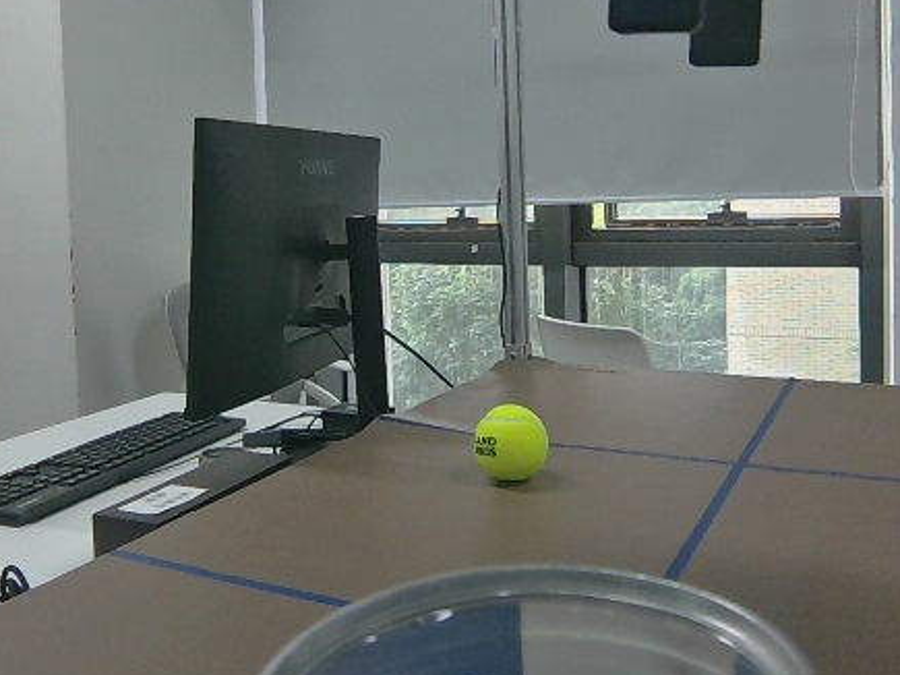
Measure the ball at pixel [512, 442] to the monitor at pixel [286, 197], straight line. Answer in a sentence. The vector from the ball at pixel [512, 442] to the monitor at pixel [286, 197] has a length of 453 millimeters.
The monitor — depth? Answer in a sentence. The estimated depth of the monitor from the camera is 1162 millimeters.
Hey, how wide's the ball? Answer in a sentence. The ball is roughly 66 millimeters across.
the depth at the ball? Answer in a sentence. The depth of the ball is 862 millimeters.
